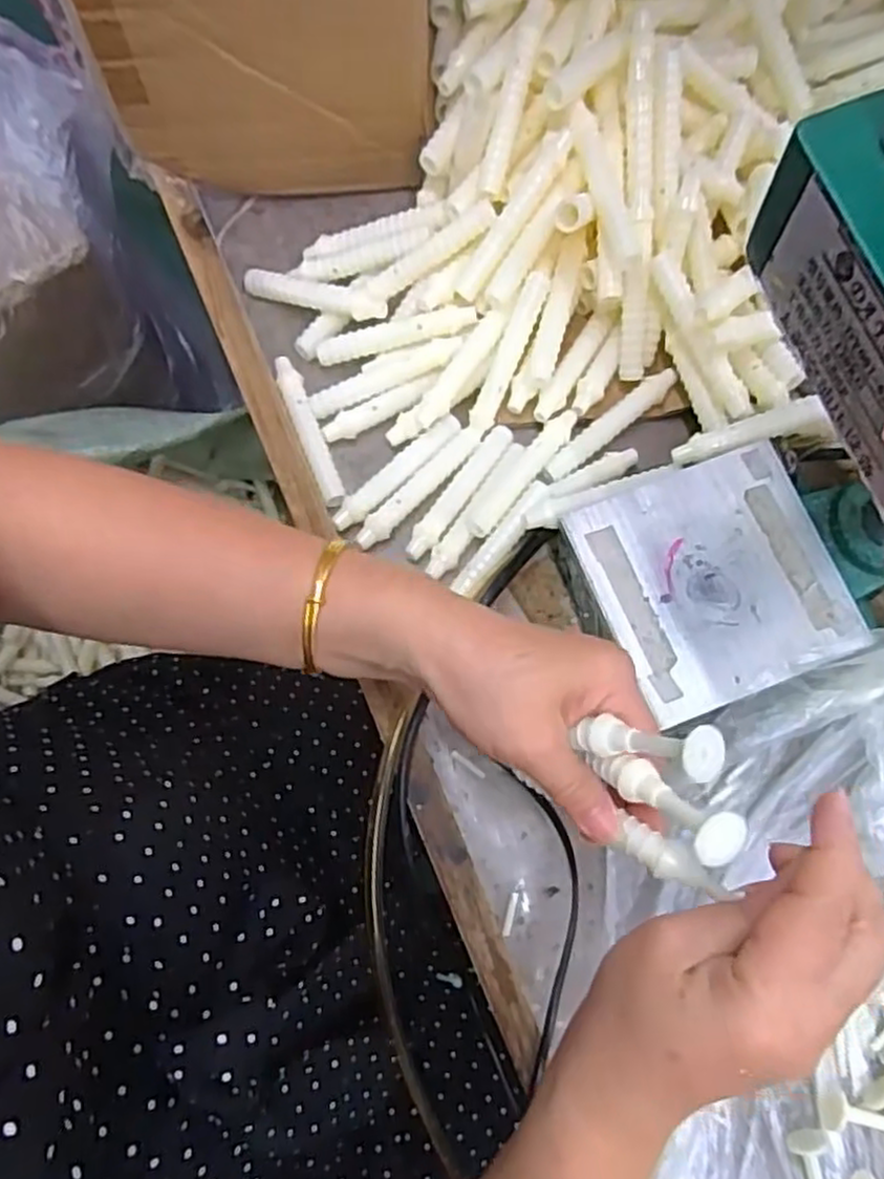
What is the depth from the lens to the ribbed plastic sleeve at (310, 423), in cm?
43.4
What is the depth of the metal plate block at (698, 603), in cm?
38.3
